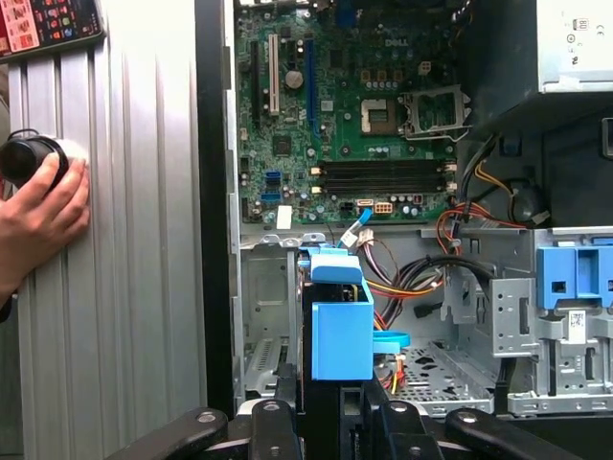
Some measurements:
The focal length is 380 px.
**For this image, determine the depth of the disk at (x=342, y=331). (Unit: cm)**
12.5cm

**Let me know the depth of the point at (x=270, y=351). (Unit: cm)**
39.4cm

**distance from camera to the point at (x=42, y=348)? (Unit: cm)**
44.6cm

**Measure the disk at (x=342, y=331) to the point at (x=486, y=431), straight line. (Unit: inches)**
1.9in

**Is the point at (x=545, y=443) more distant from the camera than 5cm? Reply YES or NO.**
YES

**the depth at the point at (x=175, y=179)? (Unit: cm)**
44.4cm

